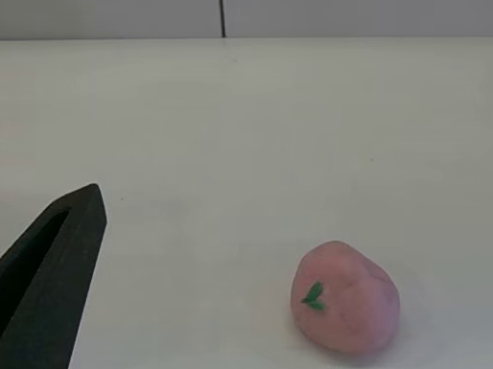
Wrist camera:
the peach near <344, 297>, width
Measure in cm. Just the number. 6.5
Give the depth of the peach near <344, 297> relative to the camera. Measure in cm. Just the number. 33.2
